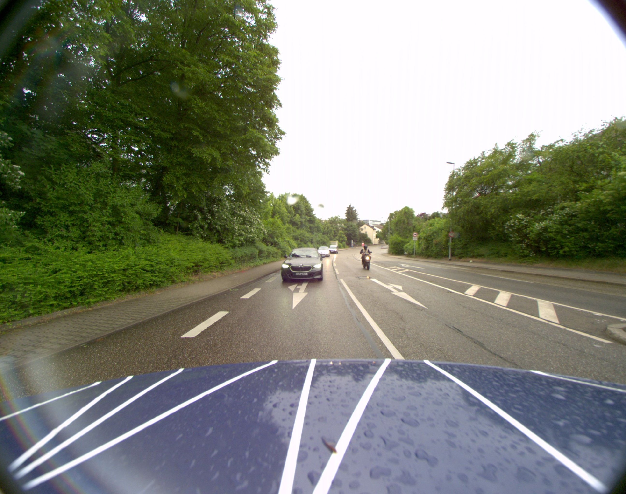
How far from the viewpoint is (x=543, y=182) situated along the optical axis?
15.2 metres

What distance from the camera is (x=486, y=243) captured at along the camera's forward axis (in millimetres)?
19941

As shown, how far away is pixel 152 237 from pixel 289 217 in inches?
1500

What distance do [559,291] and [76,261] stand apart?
14989 millimetres

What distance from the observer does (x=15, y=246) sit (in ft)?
16.4

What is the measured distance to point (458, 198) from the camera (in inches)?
779

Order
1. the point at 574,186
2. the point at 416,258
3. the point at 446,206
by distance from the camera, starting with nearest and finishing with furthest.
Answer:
the point at 574,186 < the point at 446,206 < the point at 416,258

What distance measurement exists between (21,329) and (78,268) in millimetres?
1442

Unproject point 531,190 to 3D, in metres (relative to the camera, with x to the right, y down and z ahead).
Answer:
(13.94, -3.80, 14.13)

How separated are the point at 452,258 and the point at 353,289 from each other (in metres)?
19.8

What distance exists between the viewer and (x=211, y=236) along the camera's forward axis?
1252 cm

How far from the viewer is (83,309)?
17.1 feet

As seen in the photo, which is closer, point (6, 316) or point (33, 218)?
point (6, 316)

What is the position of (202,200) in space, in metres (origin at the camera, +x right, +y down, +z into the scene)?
(-5.39, -2.37, 10.63)

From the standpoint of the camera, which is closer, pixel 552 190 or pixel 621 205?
pixel 621 205

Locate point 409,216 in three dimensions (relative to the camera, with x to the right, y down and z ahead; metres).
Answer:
(20.55, -7.01, 47.39)

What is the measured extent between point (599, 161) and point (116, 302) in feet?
69.5

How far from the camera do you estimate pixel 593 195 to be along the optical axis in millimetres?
10885

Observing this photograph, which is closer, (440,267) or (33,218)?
(33,218)

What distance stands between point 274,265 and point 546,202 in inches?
774

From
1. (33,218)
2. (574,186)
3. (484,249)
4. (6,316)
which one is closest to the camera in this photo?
(6,316)

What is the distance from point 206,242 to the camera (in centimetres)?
1248

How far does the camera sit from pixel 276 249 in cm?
2373
